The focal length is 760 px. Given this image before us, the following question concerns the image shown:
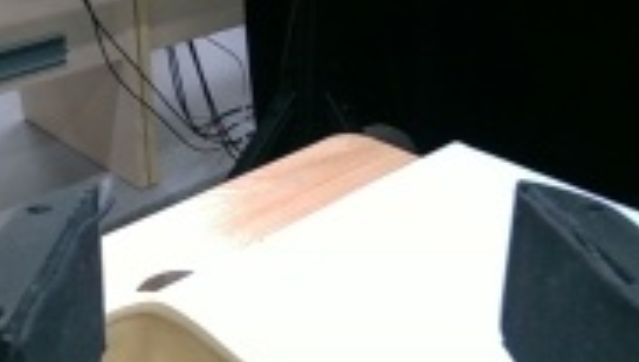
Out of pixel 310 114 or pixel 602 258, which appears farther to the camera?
pixel 310 114

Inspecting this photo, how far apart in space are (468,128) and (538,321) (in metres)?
1.428

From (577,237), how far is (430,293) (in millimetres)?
333

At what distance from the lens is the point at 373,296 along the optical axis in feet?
1.362

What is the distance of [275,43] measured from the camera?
146.2 centimetres

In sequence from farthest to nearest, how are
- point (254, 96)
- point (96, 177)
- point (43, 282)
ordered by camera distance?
point (96, 177) > point (254, 96) > point (43, 282)

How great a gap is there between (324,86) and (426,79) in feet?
0.646

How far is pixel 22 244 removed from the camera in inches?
3.26

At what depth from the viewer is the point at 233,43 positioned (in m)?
1.991

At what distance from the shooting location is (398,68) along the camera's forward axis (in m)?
1.562

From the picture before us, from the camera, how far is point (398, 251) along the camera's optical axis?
45.5cm

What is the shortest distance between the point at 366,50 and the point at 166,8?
0.436m

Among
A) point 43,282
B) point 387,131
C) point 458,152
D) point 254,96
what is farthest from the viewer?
point 387,131

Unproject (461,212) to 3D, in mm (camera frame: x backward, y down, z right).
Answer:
(-499, 20, 88)

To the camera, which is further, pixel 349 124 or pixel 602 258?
pixel 349 124

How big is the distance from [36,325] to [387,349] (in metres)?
0.321

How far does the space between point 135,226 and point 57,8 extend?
1068mm

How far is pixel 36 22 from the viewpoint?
1410 mm

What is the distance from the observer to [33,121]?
6.707 feet

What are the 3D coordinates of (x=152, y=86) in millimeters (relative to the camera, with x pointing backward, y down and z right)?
(-1673, -211, -374)

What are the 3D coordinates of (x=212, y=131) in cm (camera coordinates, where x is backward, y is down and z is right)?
(-194.0, -12.6, -27.9)

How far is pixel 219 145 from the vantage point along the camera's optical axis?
1945mm

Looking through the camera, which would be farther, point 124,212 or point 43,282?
point 124,212
